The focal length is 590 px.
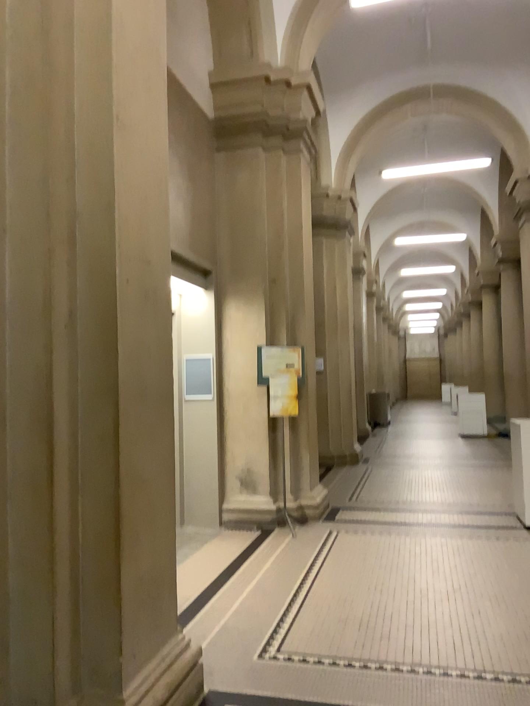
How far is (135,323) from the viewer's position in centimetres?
251

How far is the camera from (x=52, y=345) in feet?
7.32

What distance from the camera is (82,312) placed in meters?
2.35

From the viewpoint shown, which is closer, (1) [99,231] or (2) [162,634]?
(1) [99,231]

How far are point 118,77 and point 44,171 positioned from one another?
562 millimetres

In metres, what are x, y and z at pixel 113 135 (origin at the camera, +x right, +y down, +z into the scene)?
(-0.62, -0.88, 2.41)

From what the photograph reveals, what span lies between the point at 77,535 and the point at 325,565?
269 cm

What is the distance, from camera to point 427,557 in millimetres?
4648

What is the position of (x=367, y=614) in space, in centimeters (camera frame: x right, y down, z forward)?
(62, 162, 360)

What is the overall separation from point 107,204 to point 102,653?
1.78m

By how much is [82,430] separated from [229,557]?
9.35 ft

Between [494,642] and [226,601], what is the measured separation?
5.38 feet

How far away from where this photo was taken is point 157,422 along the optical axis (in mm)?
2619

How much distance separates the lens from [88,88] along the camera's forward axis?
2.40 m

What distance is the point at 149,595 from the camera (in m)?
2.50

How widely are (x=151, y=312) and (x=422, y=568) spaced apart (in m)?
3.02

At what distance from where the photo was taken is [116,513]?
2324 mm

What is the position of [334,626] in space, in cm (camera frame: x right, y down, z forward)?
(40, 162, 346)

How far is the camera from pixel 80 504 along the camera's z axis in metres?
2.33
